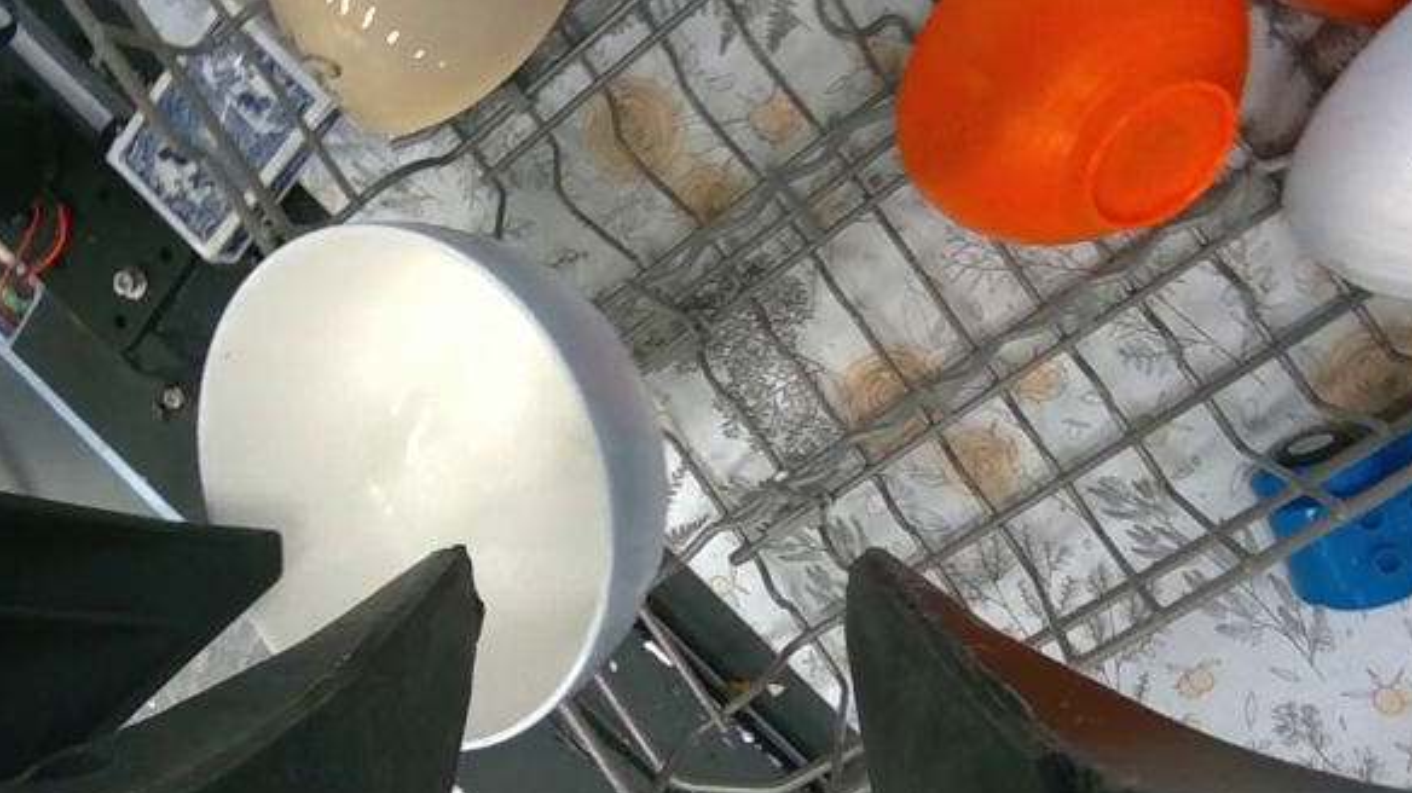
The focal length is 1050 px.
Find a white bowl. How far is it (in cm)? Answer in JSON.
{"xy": [429, 421], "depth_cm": 26.5}
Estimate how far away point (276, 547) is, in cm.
26.1
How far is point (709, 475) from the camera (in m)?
0.430
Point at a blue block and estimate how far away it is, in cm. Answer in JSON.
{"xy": [1367, 566], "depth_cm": 34.6}
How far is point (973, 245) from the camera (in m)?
0.392
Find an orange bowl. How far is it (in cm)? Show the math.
Pixel: (1084, 44)
Edges: (907, 66), (1246, 66)
Apparent span = 1246 − 907 = 339 px
Physical span ≈ 9.5 cm
Depth = focal length × physical span / apparent span = 1050 × 9.5 / 339 = 29.4 cm
